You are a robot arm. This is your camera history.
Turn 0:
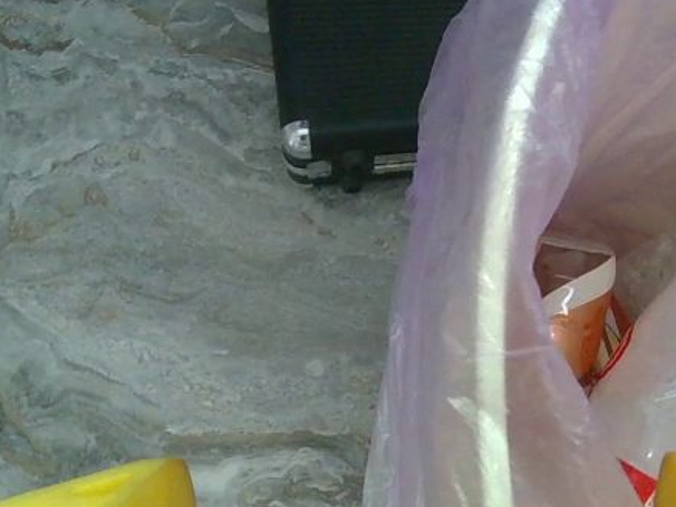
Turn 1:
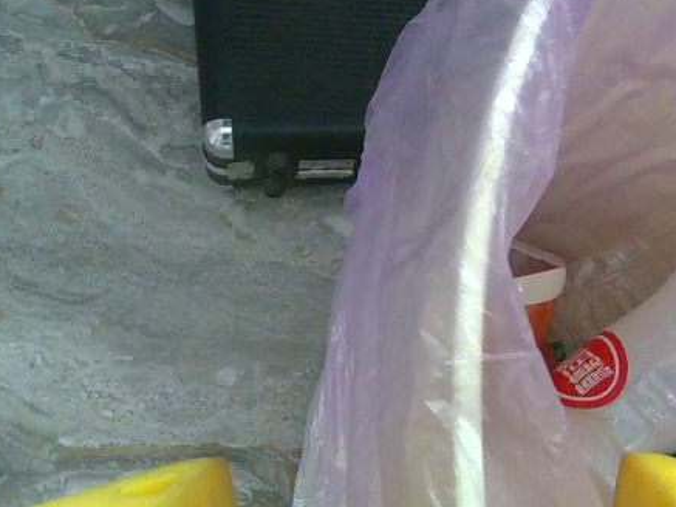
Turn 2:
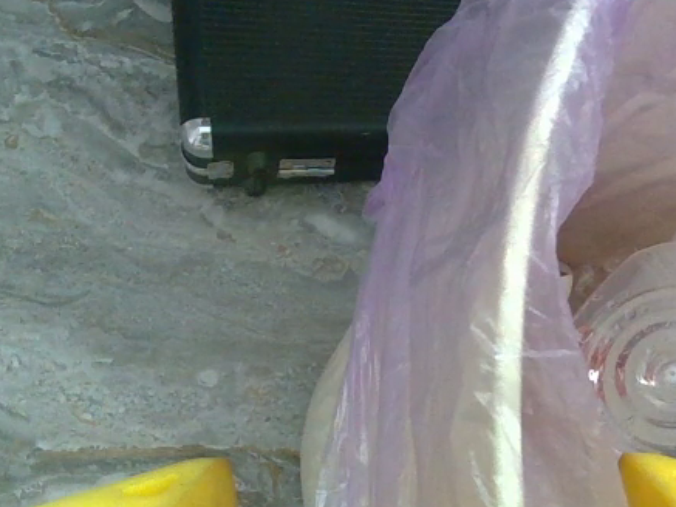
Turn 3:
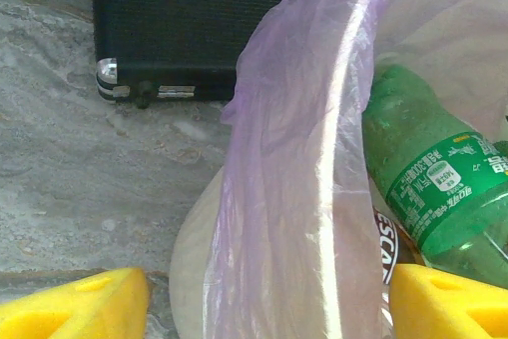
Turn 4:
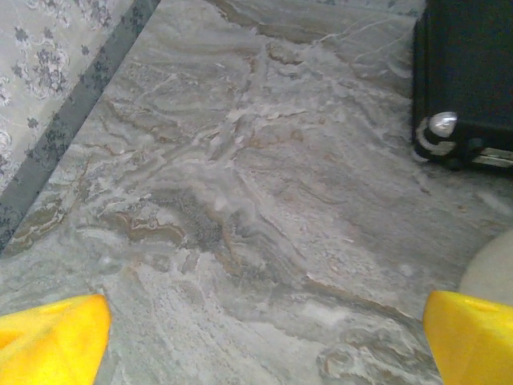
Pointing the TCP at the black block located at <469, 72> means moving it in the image up.
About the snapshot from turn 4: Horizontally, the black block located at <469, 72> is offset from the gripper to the right.
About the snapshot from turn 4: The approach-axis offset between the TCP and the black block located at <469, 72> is 237 millimetres.
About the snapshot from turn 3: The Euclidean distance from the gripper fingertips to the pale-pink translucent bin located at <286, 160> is 34 millimetres.
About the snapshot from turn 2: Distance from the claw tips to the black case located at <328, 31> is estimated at 304 millimetres.
